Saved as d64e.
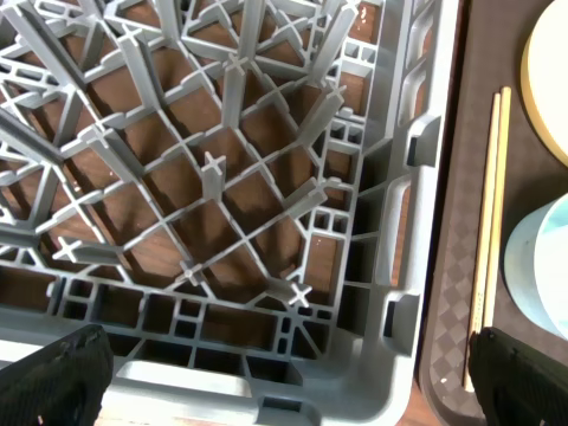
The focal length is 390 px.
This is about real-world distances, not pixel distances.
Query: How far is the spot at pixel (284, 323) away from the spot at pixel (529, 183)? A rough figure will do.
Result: ~234 millimeters
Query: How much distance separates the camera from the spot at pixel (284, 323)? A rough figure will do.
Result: Somewhere near 261 millimeters.
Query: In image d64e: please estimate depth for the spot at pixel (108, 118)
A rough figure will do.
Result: Looks like 251 millimeters.
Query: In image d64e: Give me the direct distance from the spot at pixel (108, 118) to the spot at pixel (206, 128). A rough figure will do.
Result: Just about 65 millimeters.
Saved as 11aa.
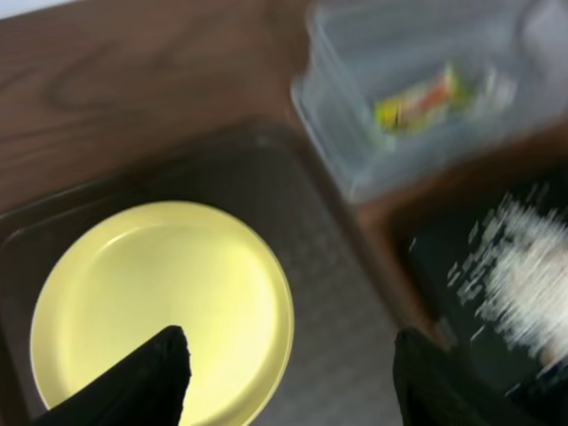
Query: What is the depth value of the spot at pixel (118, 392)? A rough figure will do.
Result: Maybe 64 millimeters.
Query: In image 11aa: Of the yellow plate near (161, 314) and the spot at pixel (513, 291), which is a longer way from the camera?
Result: I think the spot at pixel (513, 291).
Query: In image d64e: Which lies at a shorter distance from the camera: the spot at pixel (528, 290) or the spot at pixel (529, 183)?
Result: The spot at pixel (528, 290) is closer.
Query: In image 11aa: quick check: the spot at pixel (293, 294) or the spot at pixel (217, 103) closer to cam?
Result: That's the spot at pixel (293, 294).
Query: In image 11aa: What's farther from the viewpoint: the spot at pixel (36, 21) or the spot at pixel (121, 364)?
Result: The spot at pixel (36, 21) is the farther one.
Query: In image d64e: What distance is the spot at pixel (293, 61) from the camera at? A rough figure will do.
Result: Maybe 296 millimeters.
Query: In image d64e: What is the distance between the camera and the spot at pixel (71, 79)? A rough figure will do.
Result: Looks like 246 millimeters.
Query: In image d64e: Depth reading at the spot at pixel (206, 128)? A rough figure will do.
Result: About 279 millimeters.
